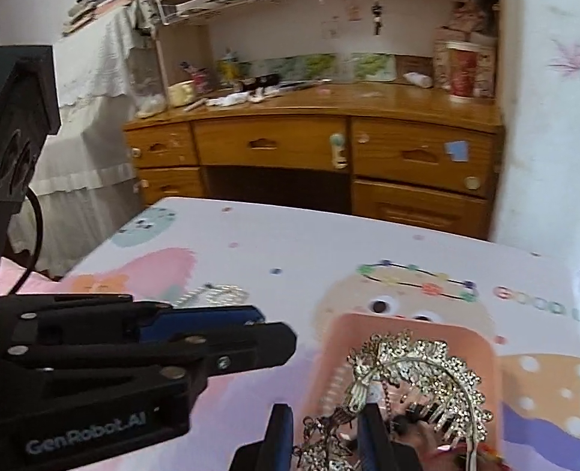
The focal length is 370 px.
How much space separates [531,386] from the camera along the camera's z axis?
236mm

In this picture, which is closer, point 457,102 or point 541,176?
point 541,176

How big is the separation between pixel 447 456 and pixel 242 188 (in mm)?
1085

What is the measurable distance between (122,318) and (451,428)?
0.457 ft

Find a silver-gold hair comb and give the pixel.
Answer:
(419, 378)

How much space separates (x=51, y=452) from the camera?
6.0cm

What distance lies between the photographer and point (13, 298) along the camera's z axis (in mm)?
136

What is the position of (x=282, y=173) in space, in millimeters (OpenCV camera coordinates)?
(-23, -177, 1034)

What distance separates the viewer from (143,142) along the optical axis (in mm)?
1190

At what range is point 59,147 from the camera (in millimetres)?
1289

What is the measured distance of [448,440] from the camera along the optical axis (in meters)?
0.108

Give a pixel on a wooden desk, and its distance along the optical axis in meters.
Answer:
[310, 138], 0.909 meters

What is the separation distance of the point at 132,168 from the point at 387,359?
1458 mm

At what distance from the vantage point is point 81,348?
0.095 metres

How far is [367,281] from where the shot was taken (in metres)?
0.379

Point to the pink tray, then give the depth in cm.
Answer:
(341,328), 27.5 cm

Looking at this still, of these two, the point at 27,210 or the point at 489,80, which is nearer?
the point at 489,80

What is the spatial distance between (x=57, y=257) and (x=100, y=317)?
187.5 centimetres

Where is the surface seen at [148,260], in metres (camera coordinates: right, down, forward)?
(-0.197, 0.028, 0.484)

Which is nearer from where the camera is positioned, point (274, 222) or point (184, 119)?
point (274, 222)
